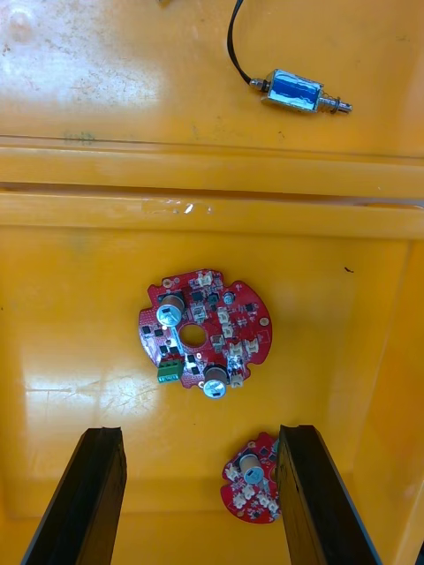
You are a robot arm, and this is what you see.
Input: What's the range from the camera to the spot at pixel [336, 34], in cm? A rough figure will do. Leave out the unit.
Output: 19
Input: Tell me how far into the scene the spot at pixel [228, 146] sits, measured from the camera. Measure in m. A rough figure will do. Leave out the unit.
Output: 0.21
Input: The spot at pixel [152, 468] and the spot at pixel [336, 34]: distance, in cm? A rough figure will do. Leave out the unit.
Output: 33
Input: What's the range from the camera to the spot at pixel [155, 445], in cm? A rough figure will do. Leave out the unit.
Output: 28
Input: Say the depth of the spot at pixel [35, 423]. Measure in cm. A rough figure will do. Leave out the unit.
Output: 27
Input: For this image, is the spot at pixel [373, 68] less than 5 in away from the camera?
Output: No
